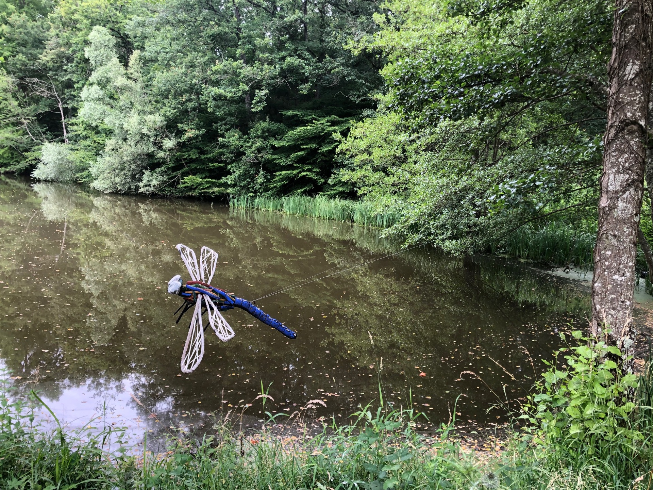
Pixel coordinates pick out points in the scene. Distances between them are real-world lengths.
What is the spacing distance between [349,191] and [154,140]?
332 inches

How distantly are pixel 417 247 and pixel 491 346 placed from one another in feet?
17.2

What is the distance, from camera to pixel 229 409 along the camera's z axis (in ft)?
9.86

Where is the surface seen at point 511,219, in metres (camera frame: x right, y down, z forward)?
(2.52, -0.34, 5.37)

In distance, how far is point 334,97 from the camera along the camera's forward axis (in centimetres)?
1720

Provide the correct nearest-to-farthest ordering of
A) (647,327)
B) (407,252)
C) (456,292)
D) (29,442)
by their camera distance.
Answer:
1. (29,442)
2. (647,327)
3. (456,292)
4. (407,252)

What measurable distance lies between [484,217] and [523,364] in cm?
239

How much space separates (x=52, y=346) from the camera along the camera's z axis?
3805 mm

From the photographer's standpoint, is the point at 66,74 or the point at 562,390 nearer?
the point at 562,390

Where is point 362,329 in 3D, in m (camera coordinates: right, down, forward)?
(0.42, 1.00, 4.68)

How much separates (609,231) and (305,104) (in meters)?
16.4

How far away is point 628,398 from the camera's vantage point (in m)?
2.03

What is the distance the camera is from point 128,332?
4.23 meters

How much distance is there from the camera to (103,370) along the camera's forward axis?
3498 mm

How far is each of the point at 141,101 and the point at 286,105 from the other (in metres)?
6.09

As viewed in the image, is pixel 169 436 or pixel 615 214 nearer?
pixel 615 214

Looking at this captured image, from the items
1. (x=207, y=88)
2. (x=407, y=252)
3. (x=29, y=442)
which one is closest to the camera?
(x=29, y=442)

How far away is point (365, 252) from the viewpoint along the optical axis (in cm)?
873

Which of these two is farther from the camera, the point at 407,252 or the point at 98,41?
the point at 98,41

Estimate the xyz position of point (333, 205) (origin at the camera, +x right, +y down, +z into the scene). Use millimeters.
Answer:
(235, -1334, 13305)

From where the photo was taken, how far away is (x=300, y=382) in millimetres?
3453

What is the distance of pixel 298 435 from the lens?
276 centimetres

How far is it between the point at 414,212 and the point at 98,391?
4764 mm
